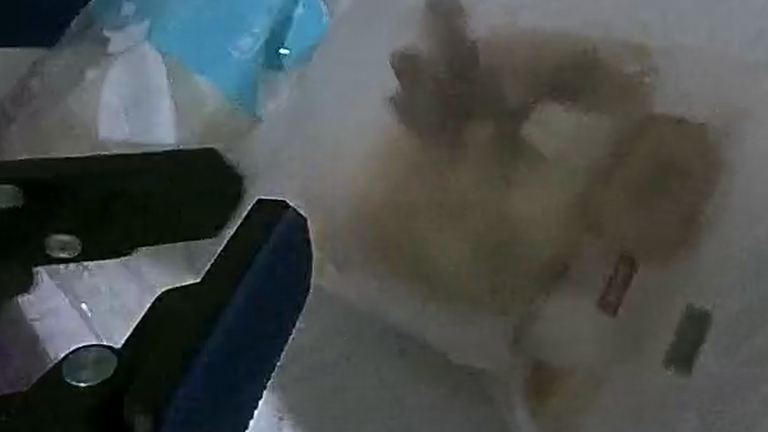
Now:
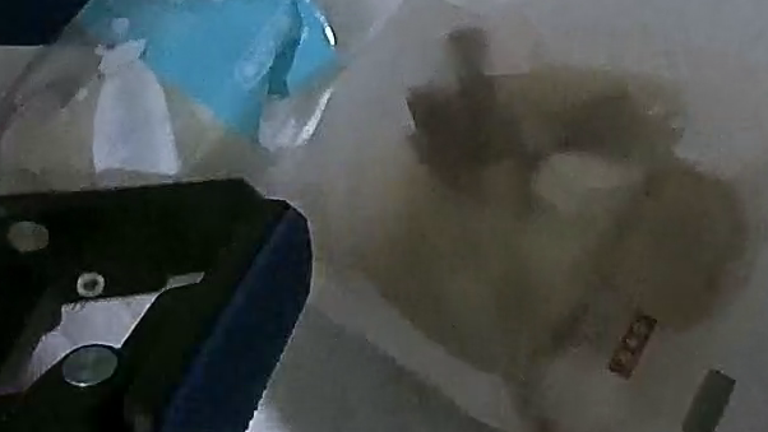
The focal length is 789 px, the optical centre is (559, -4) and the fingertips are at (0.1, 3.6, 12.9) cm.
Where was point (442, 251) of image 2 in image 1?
[427, 206]
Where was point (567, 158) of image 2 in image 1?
[548, 108]
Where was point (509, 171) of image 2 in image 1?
[492, 130]
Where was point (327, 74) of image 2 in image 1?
[319, 44]
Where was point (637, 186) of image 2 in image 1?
[618, 139]
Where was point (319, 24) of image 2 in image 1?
[314, 1]
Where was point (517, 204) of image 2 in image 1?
[501, 160]
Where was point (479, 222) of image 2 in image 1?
[463, 177]
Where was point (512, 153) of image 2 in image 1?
[495, 112]
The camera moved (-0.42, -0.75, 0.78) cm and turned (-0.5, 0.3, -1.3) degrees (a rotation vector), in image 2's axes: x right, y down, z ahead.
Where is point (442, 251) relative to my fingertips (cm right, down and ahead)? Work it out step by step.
Match in image 1: (427, 206)
Lens distortion: too large to triangulate
Estimated depth ≈ 11.4 cm
Right of the camera ≈ -1.8 cm
Down from the camera ≈ 3.9 cm
Offset = (right, down, depth) - fingertips = (-1.8, 3.9, 11.4) - (0.1, 3.6, 12.9) = (-1.9, 0.3, -1.5) cm
Would closing now pinch that exact spot? yes
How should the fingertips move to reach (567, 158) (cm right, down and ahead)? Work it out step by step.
Match in image 1: (548, 108)
Lens distortion: small
With the camera's turn undone = (548, 108) rotated by (0.5, -0.3, 1.3) degrees = (541, 101)
Shift in y = 101 - 158 = -57 px
Pixels from centre = 101 - (-4) = 105 px
Depth = (focal length × move down - pixels from centre × move ahead) / shift = (789 × (-0.75) - 105 × 0.78) / (-57) = (-591.75 - 81.9) / (-57) = -673.65 / (-57) = 11.8 cm
Right of the camera = (x - centre x) × depth / focal length = (567 - 559) × 11.8 / 789 = 0.1 cm
Down from the camera = (y - centre y) × depth / focal length = (158 - (-4)) × 11.8 / 789 = 2.4 cm
Offset = (right, down, depth) - fingertips = (0.1, 2.4, 11.8) - (0.1, 3.6, 12.9) = (0.0, -1.2, -1.1) cm
Would closing now pinch that exact spot? maybe
